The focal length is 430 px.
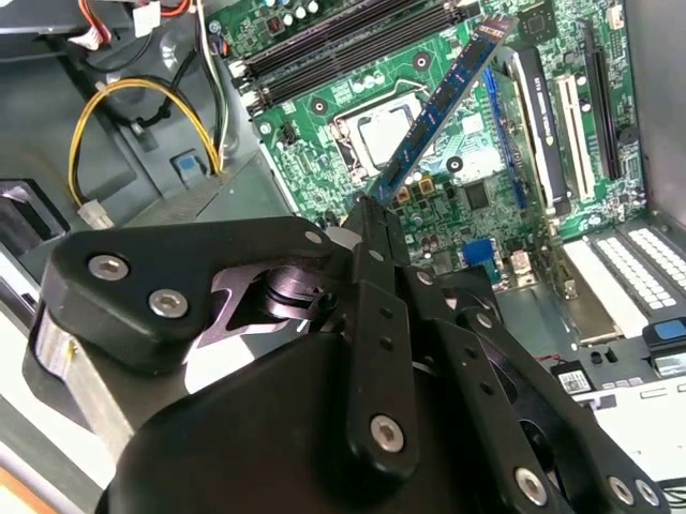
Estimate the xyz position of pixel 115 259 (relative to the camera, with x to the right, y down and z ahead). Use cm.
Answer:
(-4.1, 0.1, 7.6)

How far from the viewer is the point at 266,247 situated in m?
0.101

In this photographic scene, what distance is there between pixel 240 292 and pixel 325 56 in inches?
8.99

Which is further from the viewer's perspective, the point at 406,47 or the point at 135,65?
the point at 135,65

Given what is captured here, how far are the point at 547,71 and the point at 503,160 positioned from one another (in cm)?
6.2

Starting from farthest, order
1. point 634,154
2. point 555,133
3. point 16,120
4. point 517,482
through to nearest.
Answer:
point 634,154
point 16,120
point 555,133
point 517,482

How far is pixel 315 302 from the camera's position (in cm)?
11.5

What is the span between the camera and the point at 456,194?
0.321 meters

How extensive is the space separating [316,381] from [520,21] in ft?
0.897

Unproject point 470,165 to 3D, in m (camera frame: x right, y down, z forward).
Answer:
(0.093, -0.065, 0.308)

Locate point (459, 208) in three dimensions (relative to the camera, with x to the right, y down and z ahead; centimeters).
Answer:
(9.0, -3.6, 32.6)

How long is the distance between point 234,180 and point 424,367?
0.693 ft

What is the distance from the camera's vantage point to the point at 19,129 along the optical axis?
24.8 cm

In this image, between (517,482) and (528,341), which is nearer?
(517,482)

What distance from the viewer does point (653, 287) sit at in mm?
255

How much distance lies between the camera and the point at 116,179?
31.3 centimetres

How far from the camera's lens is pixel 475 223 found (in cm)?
33.1

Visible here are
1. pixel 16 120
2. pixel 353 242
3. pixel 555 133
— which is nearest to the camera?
pixel 353 242

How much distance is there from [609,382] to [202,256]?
0.683 feet

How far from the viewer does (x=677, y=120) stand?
24.3 centimetres

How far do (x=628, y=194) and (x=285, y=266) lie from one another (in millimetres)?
301

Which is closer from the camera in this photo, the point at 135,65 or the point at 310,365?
the point at 310,365

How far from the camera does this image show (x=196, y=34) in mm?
275
